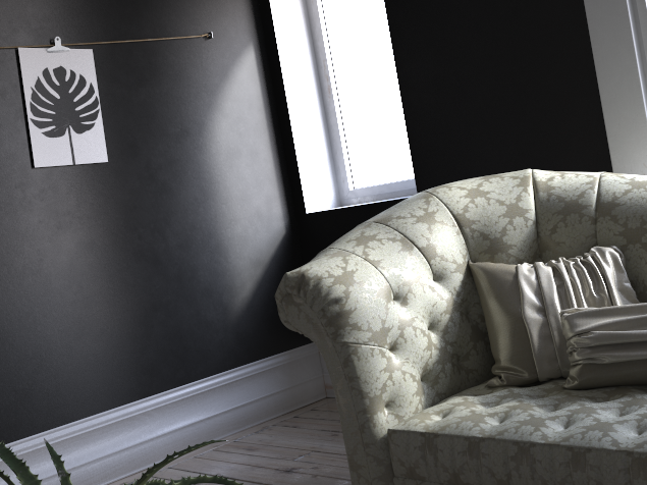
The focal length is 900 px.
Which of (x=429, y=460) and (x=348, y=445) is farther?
(x=348, y=445)

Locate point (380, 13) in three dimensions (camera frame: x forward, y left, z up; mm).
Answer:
(5094, -322, 1296)

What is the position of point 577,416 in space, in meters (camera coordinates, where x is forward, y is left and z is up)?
(2.56, -0.70, -0.48)

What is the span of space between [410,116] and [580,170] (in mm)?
968

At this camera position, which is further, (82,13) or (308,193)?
(308,193)

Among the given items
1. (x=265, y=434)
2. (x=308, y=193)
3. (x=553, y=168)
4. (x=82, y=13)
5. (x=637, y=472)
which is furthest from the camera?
(x=308, y=193)

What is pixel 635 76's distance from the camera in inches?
144

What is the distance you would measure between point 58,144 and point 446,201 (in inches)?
77.0

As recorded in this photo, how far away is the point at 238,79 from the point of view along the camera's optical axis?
511 cm

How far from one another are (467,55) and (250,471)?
7.21 ft

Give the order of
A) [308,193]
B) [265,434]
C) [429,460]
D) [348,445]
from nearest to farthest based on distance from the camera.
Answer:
[429,460] < [348,445] < [265,434] < [308,193]

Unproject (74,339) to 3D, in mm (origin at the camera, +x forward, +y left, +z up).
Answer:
(4238, 1176, -460)

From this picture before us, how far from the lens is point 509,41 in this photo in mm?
4180

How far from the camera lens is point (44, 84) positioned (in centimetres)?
421

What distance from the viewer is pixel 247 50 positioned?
5173 millimetres

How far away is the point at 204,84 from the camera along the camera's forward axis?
4.93m

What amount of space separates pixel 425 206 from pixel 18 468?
235 cm

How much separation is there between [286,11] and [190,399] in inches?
91.2

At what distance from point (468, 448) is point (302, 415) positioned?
8.05 ft

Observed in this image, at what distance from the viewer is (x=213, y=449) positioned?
458 centimetres

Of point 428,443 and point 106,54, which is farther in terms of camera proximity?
point 106,54

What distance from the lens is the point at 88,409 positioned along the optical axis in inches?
168

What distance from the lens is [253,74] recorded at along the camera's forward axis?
17.0 ft
